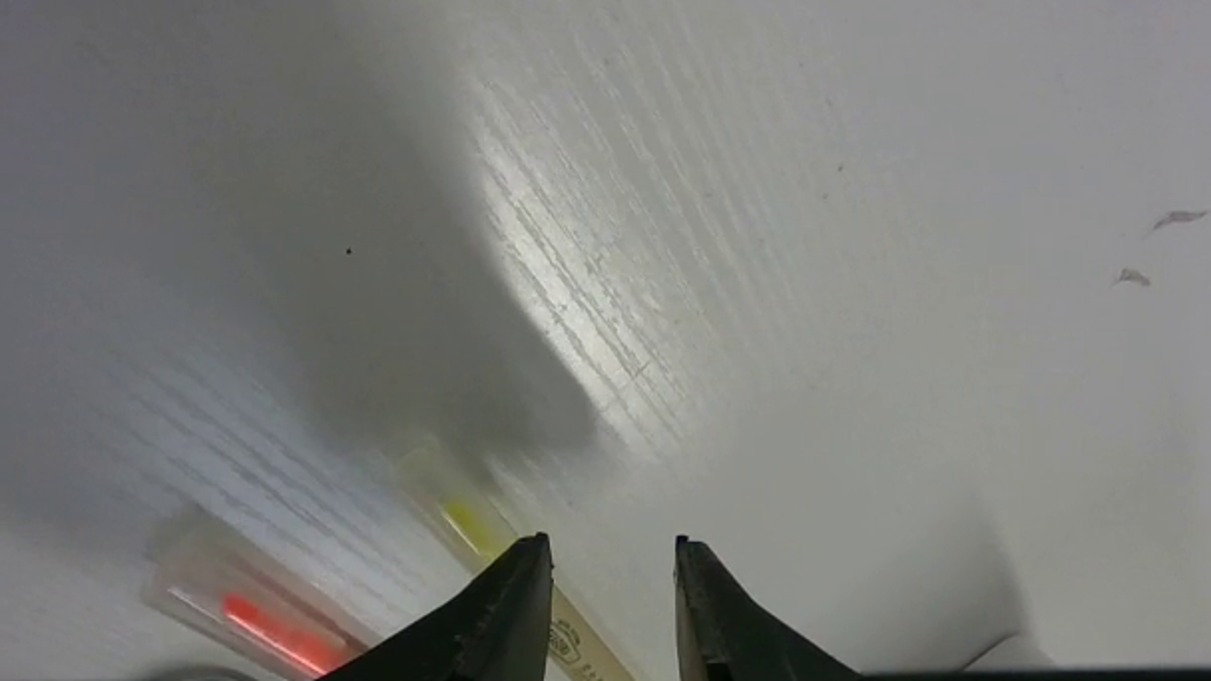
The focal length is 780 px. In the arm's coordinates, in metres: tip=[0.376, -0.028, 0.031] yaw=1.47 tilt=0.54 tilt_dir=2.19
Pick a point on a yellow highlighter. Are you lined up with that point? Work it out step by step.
Yellow highlighter: pixel (459, 510)
Spot straight below the gripper: (568, 494)
Gap right in the picture ≈ -0.023 m
Gap up in the picture ≈ 0.002 m
Picture right, in the arm's axes = (cos(yaw), sin(yaw)) = (cos(1.47), sin(1.47)) = (0.101, 0.995)
Picture up, in the arm's axes = (-sin(yaw), cos(yaw)) = (-0.995, 0.101)
Move = gap right × picture right + gap up × picture up = -0.023 × (0.101, 0.995) + 0.002 × (-0.995, 0.101) = (-0.004, -0.023) m
Goal = tip + move = (0.376, -0.028) + (-0.004, -0.023) = (0.372, -0.051) m
Distance to move = √((-0.004)² + (-0.023)²) = 0.023 m
Lined up (within 0.02 m)? 0.023 ≥ 0.02, so no
